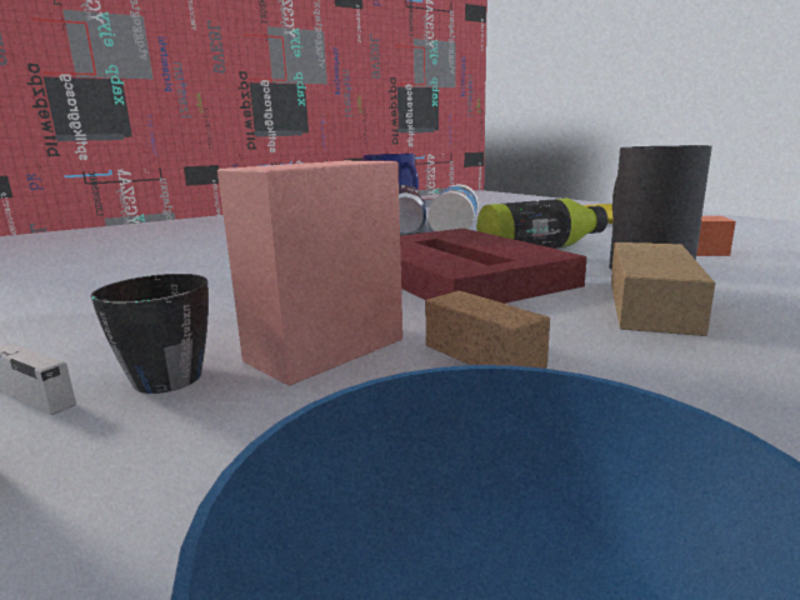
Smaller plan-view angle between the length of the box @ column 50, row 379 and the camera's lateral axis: 31 degrees
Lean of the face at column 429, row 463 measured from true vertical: 47 degrees
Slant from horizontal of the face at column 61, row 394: 90 degrees
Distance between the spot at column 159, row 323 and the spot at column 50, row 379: 5.4 cm
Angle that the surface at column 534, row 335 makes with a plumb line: 0 degrees
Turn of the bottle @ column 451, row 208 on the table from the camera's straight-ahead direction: 11 degrees
